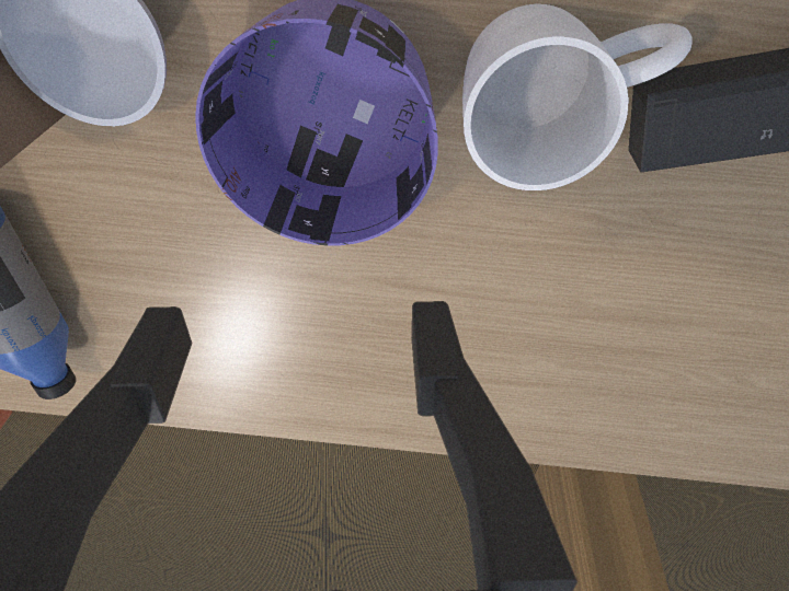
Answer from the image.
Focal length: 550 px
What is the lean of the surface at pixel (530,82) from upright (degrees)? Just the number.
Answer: 90
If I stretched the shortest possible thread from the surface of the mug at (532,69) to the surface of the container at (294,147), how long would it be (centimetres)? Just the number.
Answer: 1.3
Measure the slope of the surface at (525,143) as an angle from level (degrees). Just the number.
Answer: 86
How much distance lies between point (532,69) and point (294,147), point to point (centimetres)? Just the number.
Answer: 14.1
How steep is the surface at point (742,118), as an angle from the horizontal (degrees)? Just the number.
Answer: 0
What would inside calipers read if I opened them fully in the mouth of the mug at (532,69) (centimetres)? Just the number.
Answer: 6.6
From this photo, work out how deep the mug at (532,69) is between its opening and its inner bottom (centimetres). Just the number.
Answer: 5.8
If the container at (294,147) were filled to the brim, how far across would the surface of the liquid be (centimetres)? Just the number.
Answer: 11.5
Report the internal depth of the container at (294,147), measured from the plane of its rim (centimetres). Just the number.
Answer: 5.3
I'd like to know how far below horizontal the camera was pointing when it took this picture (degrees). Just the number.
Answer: 48
